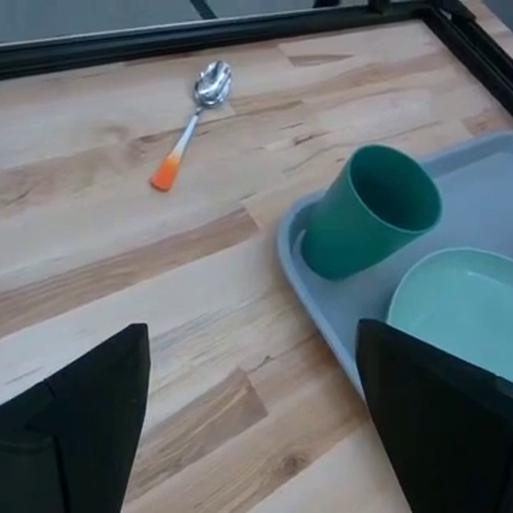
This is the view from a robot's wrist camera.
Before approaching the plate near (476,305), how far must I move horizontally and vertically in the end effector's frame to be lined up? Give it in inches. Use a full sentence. To line the gripper up with the plate near (476,305) in its own frame, it should move 9.5 inches to the right and 5.2 inches down.
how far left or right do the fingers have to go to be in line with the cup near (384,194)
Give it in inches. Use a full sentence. The side offset from the fingertips to the cup near (384,194) works out to 5.2 inches to the right.
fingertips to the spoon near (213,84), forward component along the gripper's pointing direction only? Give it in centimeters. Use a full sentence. The approach-axis offset between the TCP and the spoon near (213,84) is 39.9 centimeters.
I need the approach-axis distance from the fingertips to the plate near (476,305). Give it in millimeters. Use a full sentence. Along where the gripper points, the separation between its tips and the plate near (476,305) is 298 millimeters.
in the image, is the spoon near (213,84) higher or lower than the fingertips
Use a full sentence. In the image, the spoon near (213,84) appears higher than the fingertips.
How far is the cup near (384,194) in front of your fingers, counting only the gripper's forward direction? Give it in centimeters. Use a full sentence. Along the gripper's pointing direction, the cup near (384,194) lies ahead of the fingertips by 27.9 centimeters.
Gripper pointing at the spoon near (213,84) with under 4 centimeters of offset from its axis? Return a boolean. False
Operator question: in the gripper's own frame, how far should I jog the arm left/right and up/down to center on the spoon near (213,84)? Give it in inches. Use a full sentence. In gripper coordinates, pointing the fingers straight at the spoon near (213,84) calls for a shift of 0.3 inches to the left and 2.5 inches up.
